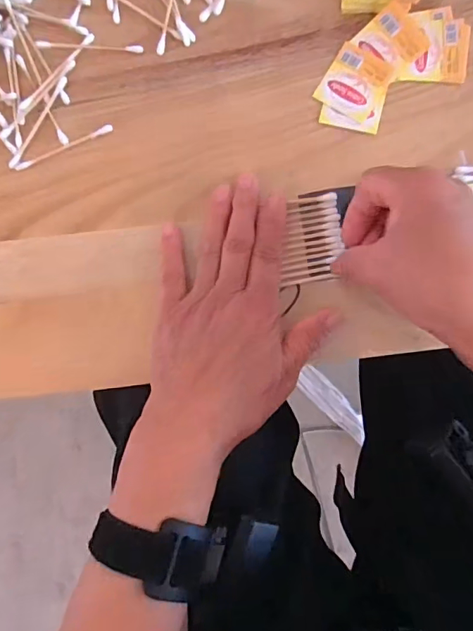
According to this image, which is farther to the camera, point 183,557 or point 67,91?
point 67,91

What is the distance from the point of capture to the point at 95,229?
1.085ft

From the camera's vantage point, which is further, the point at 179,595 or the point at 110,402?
the point at 110,402

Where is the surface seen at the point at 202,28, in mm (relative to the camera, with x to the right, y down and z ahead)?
(-23, -194, 320)

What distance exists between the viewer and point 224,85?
32.4 centimetres

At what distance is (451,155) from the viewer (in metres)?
0.311

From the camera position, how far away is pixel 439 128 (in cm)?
31.3

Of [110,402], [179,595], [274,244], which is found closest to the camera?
[179,595]

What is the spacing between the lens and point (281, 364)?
27.9 cm

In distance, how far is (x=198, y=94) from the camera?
325mm

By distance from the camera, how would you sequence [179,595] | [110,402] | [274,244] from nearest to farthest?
1. [179,595]
2. [274,244]
3. [110,402]

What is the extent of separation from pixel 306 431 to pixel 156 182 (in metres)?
0.596

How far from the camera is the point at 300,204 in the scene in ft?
1.048

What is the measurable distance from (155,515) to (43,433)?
2.301 ft

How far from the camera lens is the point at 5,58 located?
1.079ft

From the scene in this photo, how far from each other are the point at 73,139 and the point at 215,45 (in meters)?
0.115

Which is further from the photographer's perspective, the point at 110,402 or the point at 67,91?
the point at 110,402

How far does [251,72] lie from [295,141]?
5.7 cm

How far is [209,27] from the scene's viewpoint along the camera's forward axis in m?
0.321

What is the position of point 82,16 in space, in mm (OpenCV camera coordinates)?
(-105, -204, 326)

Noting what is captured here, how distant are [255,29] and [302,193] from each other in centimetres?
11.7

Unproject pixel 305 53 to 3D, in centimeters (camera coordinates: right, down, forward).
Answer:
(4.7, -17.8, 32.1)

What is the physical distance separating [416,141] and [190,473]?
0.827ft
